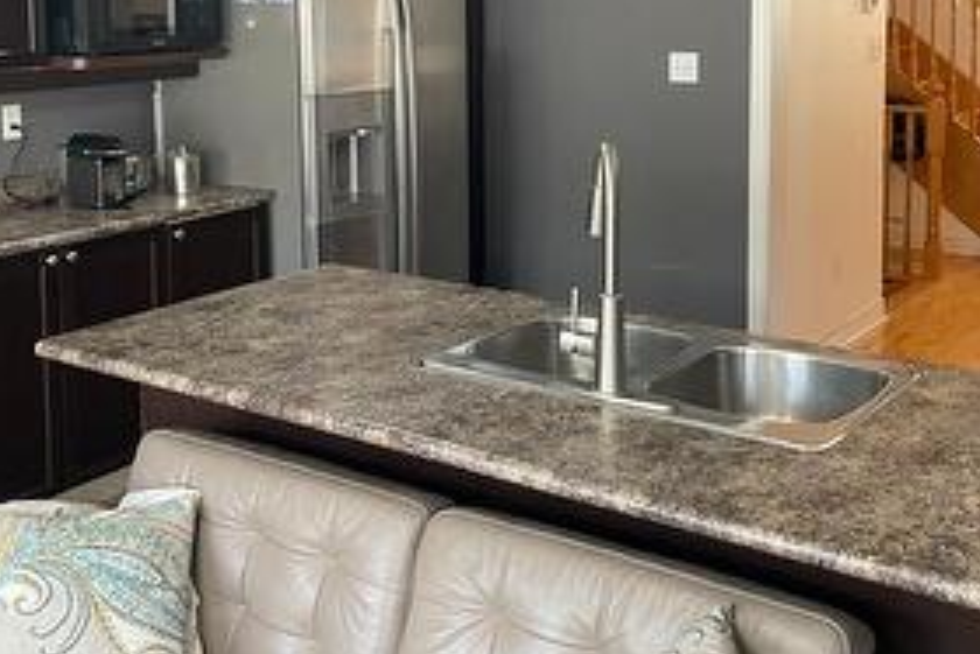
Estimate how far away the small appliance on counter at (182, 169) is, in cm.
460.9
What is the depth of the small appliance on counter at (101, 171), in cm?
429.3
